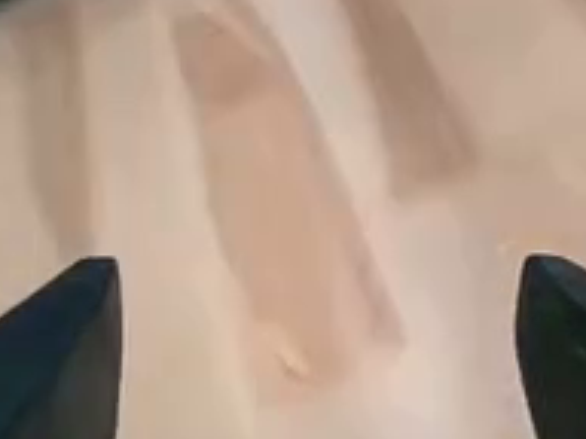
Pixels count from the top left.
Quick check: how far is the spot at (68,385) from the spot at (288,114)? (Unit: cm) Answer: approx 27.5 cm
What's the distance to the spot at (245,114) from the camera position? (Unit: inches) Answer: That's 14.2 in.
